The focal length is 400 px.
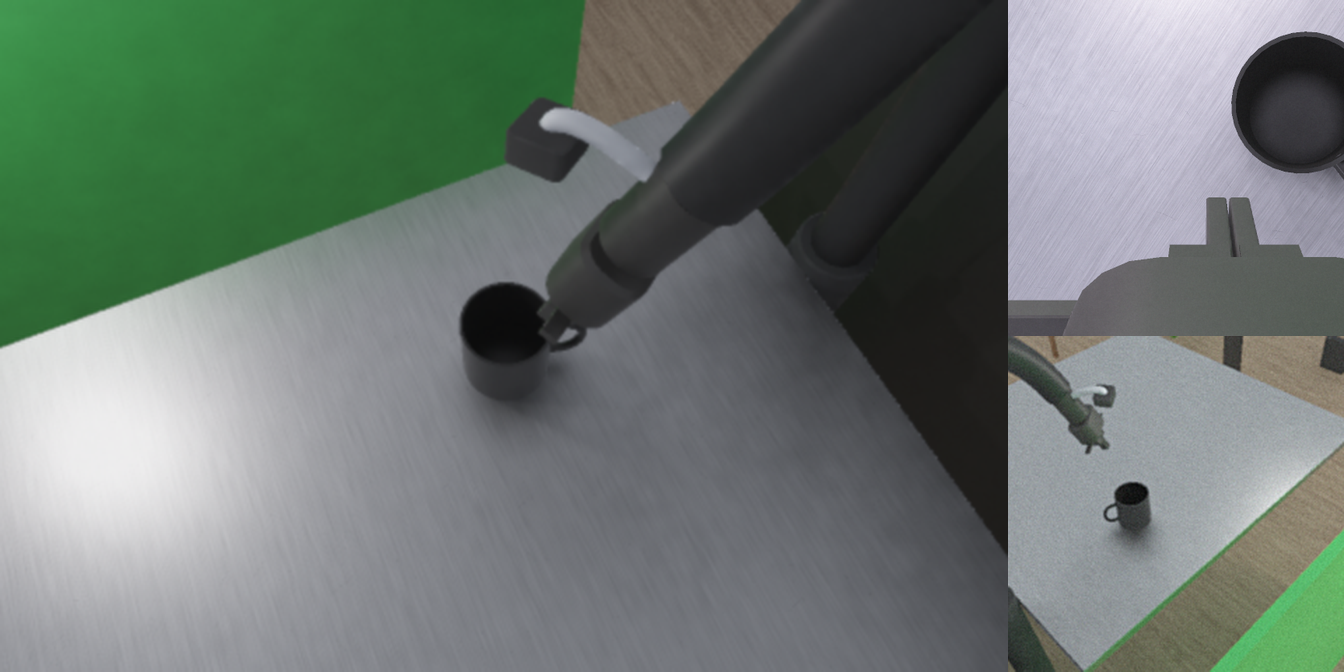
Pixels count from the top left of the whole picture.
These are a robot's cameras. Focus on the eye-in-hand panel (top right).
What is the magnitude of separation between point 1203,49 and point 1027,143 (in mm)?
200

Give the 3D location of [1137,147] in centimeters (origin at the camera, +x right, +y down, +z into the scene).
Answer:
(-3.6, -2.0, 38.4)

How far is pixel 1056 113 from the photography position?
406 mm

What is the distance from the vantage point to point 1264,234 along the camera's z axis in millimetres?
353

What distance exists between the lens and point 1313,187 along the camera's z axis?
0.339m

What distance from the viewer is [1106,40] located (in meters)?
0.387

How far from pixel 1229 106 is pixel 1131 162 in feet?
0.349

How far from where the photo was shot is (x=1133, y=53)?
0.380 m

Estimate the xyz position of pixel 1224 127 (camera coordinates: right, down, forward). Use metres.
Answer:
(0.044, -0.036, 0.359)

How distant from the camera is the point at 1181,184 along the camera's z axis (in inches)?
14.68

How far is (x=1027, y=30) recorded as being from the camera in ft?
1.347

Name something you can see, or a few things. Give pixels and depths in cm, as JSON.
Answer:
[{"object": "mug", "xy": [1305, 106], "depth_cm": 33.4}]

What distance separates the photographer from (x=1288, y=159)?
1.116 ft
